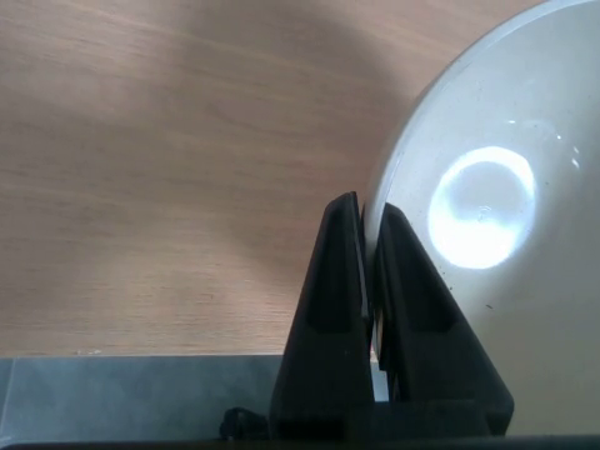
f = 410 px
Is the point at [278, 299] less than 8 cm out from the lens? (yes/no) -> No.
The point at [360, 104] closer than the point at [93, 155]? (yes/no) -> No.
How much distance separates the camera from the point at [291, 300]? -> 18.7 cm.
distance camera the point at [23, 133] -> 15.8 cm.
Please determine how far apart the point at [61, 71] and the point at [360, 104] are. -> 13.1 cm.
